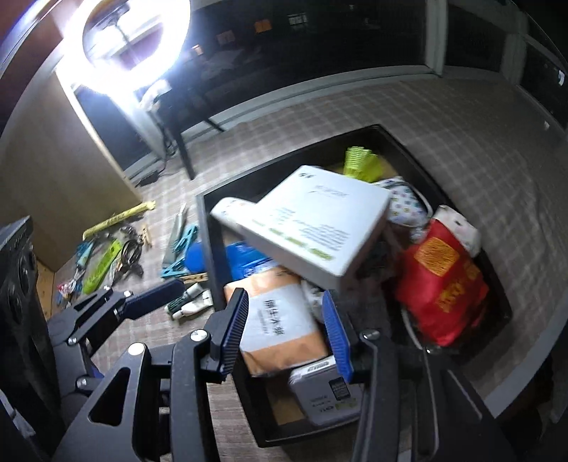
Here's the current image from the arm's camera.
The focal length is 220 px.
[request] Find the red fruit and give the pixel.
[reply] No red fruit visible
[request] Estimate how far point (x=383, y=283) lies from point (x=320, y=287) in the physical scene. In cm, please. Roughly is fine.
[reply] 7 cm
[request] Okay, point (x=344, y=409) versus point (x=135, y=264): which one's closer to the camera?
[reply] Point (x=344, y=409)
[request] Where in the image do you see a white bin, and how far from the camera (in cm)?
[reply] No white bin in view
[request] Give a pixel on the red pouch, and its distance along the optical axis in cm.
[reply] (x=442, y=280), 16 cm
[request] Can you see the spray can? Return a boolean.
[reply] False
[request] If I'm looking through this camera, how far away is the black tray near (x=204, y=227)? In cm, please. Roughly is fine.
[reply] 29 cm
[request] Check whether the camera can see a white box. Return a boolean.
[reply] True
